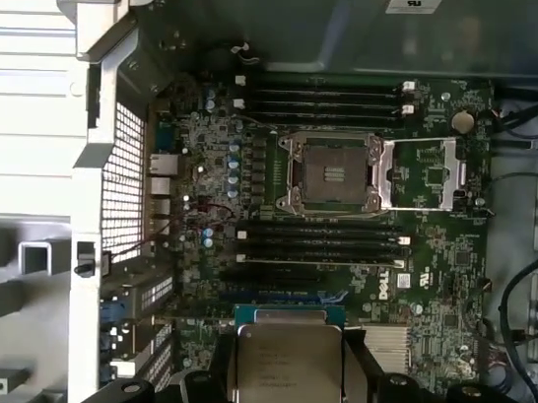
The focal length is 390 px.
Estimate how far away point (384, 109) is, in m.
0.350
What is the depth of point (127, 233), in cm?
28.6
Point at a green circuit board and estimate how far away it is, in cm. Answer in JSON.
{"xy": [420, 292], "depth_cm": 36.1}
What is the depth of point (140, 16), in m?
0.217
